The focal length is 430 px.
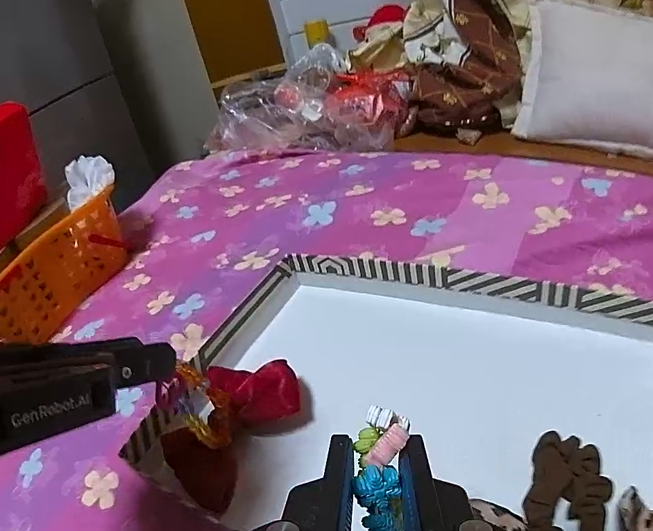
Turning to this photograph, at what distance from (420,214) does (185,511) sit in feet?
1.244

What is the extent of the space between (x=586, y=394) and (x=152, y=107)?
180.1 centimetres

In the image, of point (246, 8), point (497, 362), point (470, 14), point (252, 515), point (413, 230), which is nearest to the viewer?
point (252, 515)

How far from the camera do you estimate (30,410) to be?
0.330 feet

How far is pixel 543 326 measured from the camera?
28.0 centimetres

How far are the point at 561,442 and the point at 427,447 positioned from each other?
0.262 ft

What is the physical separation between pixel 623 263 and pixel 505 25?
647 mm

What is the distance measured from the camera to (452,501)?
7.8cm

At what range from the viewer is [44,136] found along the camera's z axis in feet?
3.442

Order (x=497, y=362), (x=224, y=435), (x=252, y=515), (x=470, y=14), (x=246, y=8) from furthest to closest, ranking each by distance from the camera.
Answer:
(x=246, y=8) > (x=470, y=14) > (x=497, y=362) > (x=224, y=435) > (x=252, y=515)

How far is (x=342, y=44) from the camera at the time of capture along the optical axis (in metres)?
1.075

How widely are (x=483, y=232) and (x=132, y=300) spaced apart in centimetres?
41.3

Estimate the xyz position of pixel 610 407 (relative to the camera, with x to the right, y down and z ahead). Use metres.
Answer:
(0.176, 0.082, 0.212)

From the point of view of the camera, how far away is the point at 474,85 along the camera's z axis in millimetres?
723

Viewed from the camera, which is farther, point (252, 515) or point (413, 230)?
point (413, 230)

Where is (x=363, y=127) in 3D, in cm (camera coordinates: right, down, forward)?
(6.7, -26.7, 79.0)

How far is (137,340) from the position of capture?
21.8 centimetres

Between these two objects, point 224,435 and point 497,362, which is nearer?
point 224,435

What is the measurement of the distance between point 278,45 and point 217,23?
25.3cm

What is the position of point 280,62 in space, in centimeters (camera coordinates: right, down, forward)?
(-15.0, -62.4, 120.2)

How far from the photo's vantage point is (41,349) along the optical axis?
183mm

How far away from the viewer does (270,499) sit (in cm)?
22.8

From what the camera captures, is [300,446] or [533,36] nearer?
[300,446]
